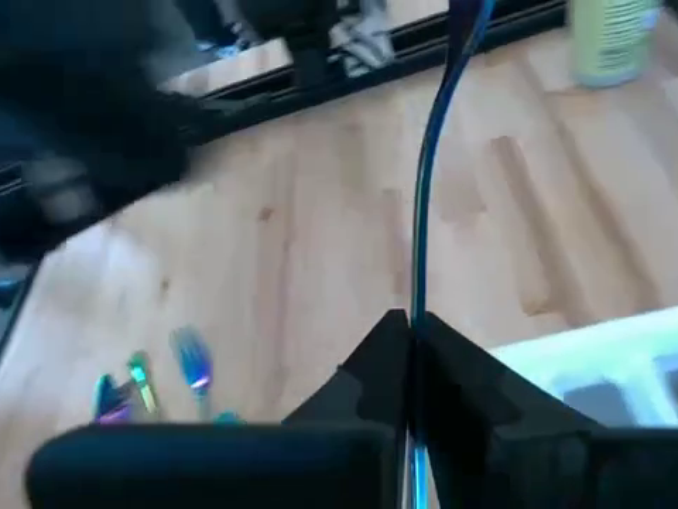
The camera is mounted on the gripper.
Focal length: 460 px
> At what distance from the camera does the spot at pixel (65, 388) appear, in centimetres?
About 42.8 centimetres.
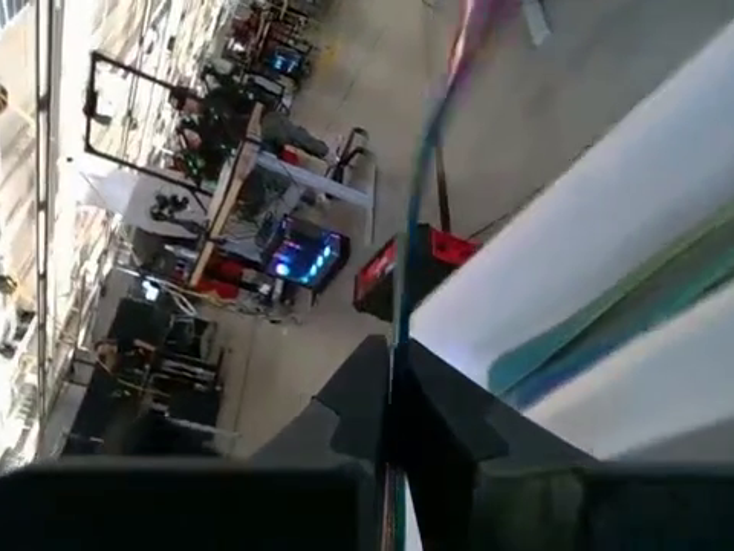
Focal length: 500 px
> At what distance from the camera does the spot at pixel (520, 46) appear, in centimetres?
About 223.6 centimetres.
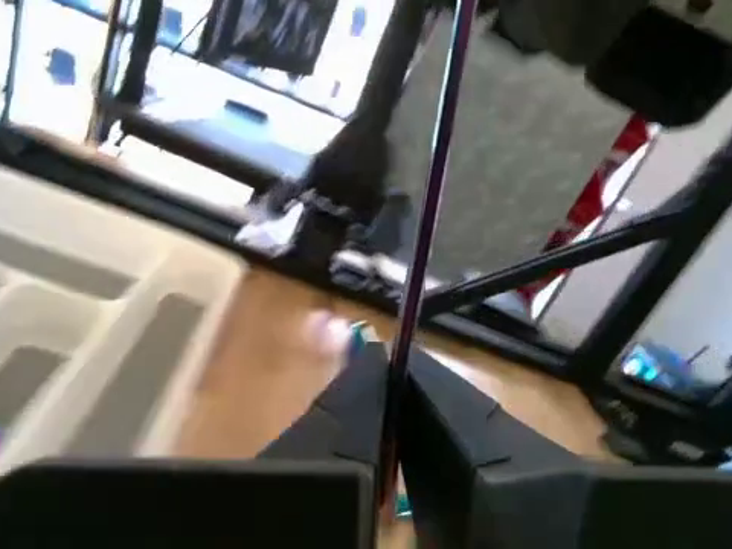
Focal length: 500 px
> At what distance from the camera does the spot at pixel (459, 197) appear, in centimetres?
About 223.1 centimetres.
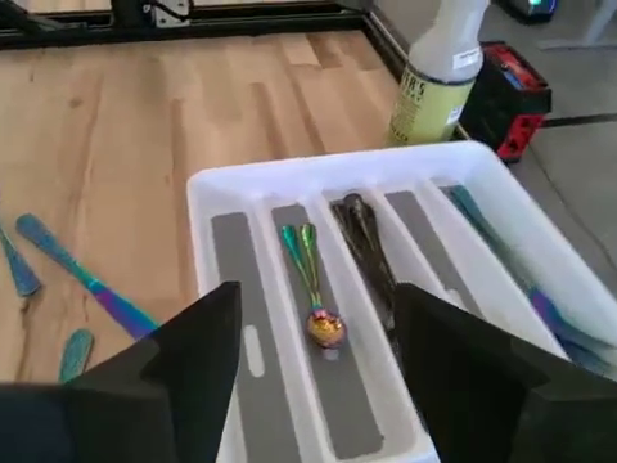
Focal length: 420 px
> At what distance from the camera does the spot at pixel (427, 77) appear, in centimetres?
About 39.9 centimetres.
